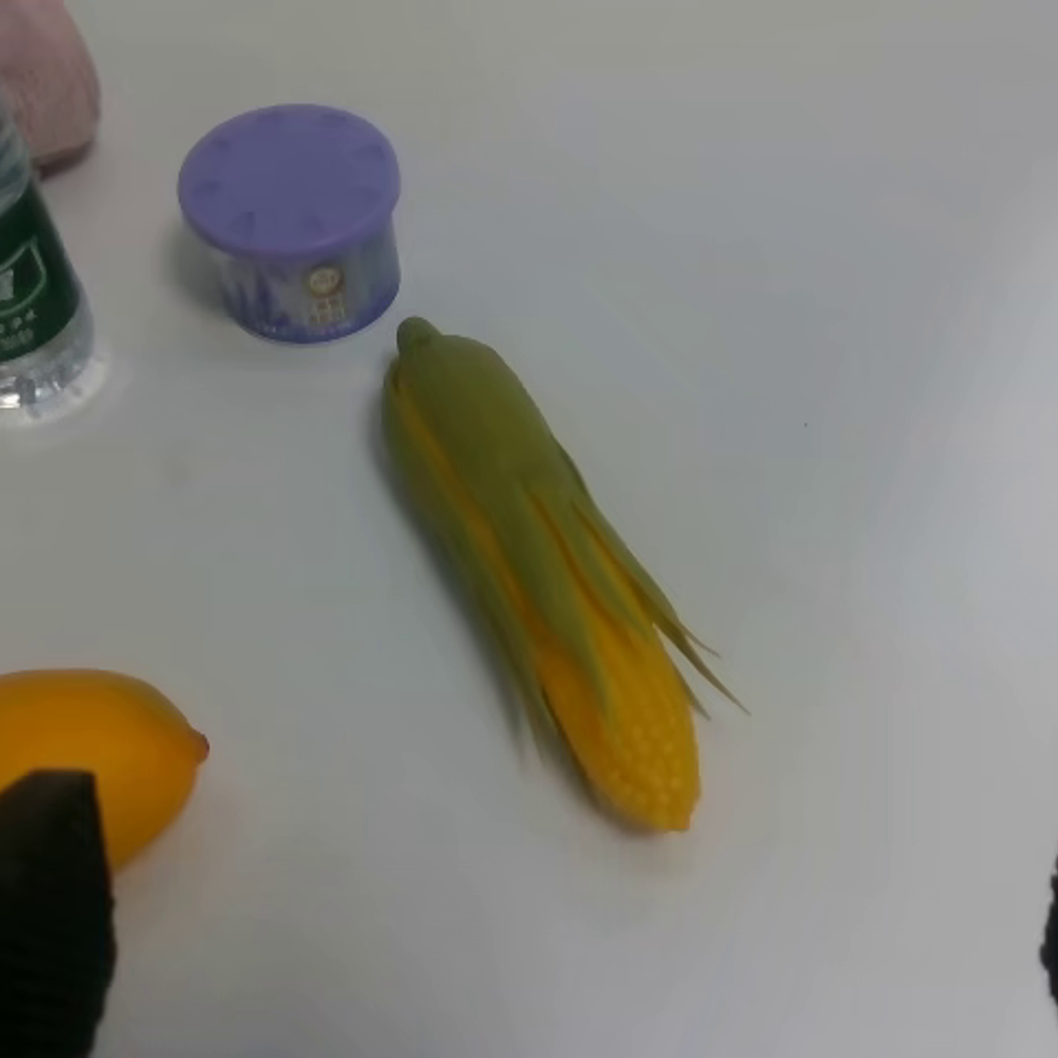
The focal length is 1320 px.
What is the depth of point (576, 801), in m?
0.394
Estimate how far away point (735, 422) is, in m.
0.487
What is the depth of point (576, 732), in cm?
38.3
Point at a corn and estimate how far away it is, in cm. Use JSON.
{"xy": [538, 574], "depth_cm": 39.9}
